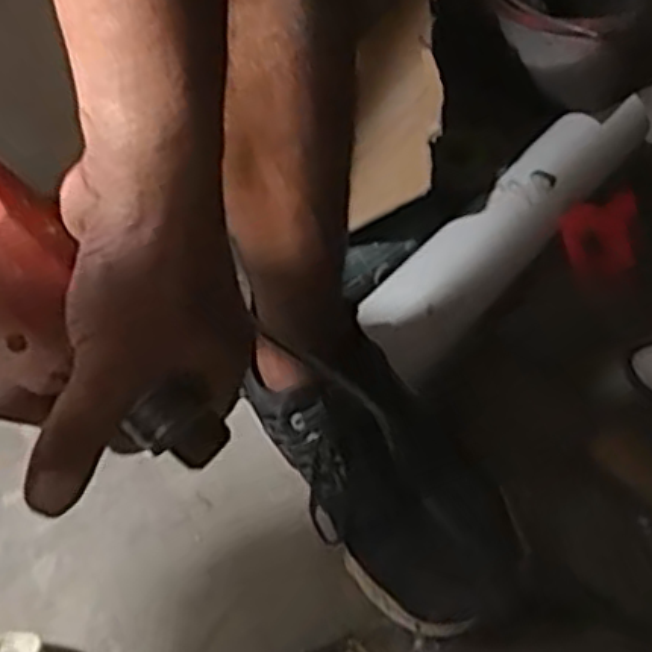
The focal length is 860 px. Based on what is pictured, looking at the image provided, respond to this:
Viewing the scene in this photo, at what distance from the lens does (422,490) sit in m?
0.540

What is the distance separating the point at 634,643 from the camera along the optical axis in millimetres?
522

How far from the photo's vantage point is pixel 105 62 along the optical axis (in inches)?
12.93

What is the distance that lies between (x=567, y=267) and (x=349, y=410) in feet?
1.322

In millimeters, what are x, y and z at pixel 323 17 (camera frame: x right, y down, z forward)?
(-1, -165, 456)

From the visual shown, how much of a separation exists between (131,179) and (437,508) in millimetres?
291

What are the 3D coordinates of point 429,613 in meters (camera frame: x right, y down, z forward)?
(0.068, 0.178, 0.559)

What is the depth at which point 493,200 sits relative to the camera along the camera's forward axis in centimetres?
85.4

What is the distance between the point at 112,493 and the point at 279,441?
0.138 m

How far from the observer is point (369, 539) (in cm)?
58.7

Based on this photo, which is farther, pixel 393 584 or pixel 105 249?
pixel 393 584

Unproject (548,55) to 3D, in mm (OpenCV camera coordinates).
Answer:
(268, -330, 998)

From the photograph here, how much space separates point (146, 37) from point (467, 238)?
1.785 feet

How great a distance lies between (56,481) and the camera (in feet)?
1.187

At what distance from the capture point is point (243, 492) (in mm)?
666

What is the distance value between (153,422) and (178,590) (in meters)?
0.281

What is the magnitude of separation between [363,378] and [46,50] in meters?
0.369

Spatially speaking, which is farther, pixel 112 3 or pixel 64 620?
pixel 64 620

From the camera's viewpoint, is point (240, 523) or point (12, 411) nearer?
point (12, 411)

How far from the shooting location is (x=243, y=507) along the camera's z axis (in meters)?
0.659

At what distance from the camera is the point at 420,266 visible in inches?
31.41

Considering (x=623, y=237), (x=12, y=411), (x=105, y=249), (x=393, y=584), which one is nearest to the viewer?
(x=105, y=249)

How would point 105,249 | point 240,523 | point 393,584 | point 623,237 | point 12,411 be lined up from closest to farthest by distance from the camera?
point 105,249, point 12,411, point 393,584, point 240,523, point 623,237
